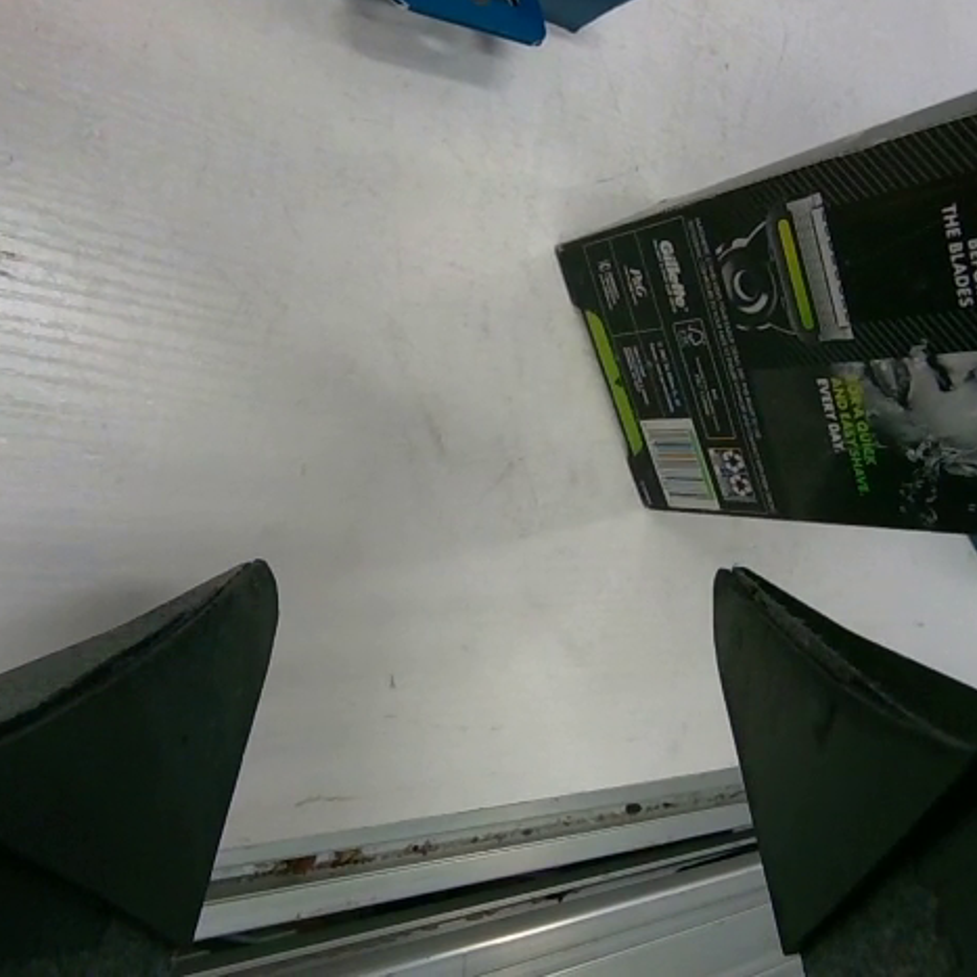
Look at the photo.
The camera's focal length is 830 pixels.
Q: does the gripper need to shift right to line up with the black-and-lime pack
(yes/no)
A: Yes.
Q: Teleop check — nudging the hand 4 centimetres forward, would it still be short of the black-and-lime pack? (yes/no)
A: Yes.
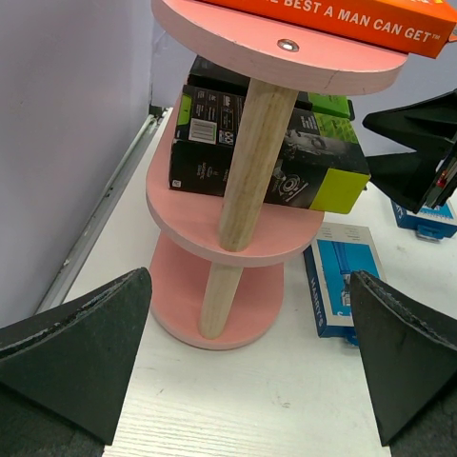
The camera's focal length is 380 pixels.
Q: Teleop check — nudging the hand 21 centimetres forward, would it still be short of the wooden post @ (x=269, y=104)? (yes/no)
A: No.
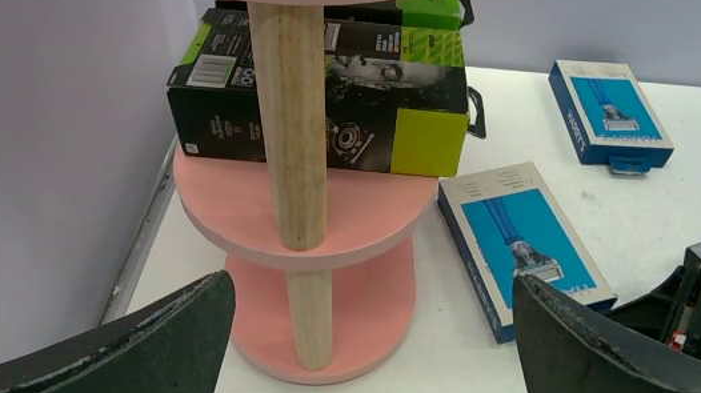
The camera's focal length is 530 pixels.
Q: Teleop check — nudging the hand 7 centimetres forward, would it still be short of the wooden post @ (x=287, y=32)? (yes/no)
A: Yes.
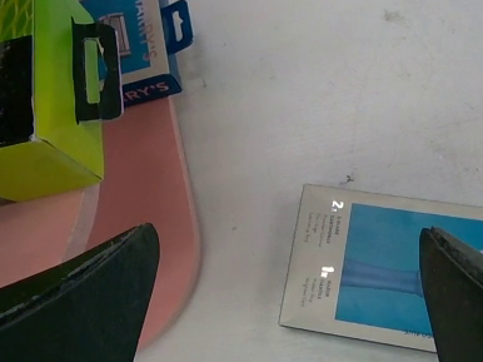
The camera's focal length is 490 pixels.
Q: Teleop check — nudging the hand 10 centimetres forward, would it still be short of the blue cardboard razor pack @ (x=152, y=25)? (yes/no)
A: Yes.
